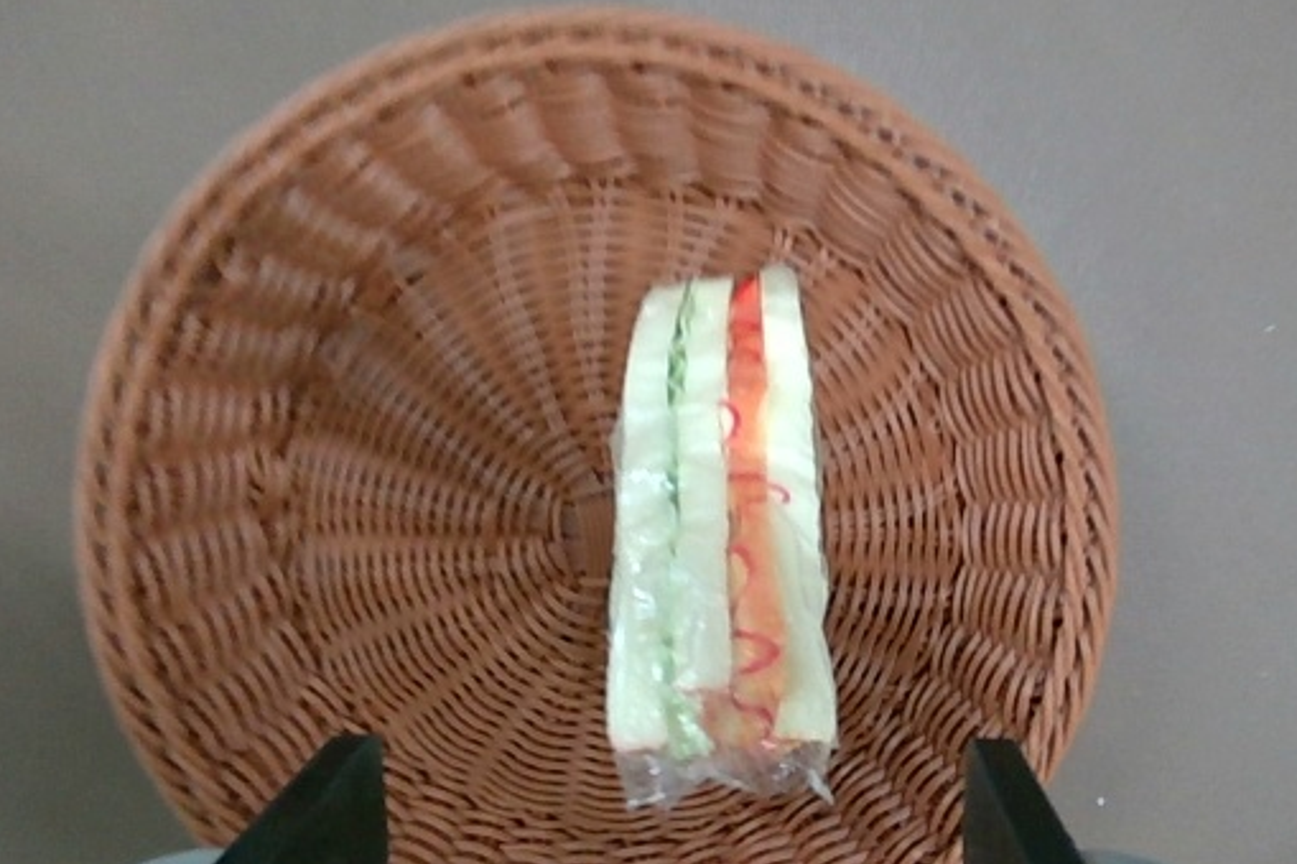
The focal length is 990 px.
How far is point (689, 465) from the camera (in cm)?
25.7
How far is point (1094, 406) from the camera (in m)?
0.275
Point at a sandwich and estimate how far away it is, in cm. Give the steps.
Location: (719, 539)
Edge pixels: (709, 278), (723, 782)
Size in the image = sqrt((723 - 709)**2 + (782 - 278)**2) = 504 px
Actual size ~ 14.1 cm
Distance = focal length * actual size / size in the image = 990 * 14.1 / 504 = 27.7 cm
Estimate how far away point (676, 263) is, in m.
0.310
